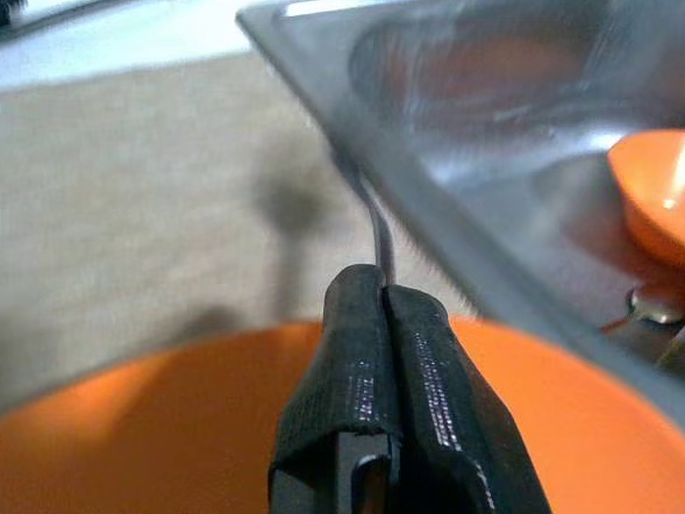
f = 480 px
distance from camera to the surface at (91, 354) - 0.155 meters
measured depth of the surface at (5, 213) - 0.196 meters
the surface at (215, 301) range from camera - 0.170 meters
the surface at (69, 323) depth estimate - 0.162 meters
